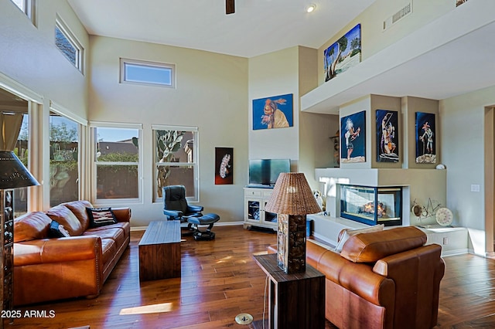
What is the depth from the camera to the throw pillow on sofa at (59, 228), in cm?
281.2
